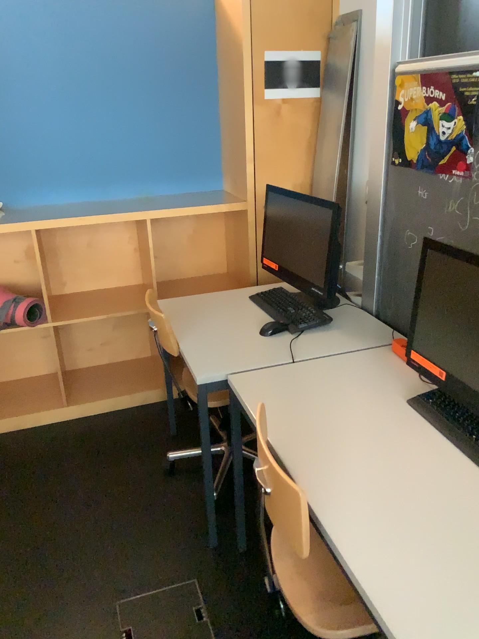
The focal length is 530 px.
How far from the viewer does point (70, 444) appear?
8.68 ft

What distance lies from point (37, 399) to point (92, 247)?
2.97 ft

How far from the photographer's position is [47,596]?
1.83 meters

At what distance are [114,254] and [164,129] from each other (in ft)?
2.49

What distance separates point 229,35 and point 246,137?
0.48m

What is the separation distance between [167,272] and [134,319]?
0.38m

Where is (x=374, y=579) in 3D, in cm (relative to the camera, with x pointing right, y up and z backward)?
(25, -49, -98)

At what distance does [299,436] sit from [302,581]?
342 millimetres

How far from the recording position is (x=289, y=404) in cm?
155

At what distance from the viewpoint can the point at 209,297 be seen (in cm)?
248

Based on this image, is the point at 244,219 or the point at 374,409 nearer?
the point at 374,409

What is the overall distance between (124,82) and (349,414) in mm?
2179

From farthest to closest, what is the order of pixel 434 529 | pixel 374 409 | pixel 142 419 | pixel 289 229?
pixel 142 419 > pixel 289 229 > pixel 374 409 > pixel 434 529

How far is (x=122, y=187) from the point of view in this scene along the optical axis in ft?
9.77

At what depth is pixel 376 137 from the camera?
2.40 metres

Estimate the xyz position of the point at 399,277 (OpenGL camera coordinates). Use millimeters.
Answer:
(598, 132, -1978)

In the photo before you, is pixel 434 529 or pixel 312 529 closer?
pixel 434 529

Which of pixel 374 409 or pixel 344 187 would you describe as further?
pixel 344 187

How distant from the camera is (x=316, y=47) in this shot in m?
2.58

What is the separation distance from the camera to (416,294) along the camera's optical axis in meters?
1.58

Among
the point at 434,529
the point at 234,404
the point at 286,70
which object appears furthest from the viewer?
the point at 286,70

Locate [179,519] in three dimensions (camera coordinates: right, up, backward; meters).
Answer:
(-0.24, -0.83, -2.14)

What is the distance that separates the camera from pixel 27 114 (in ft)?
8.87
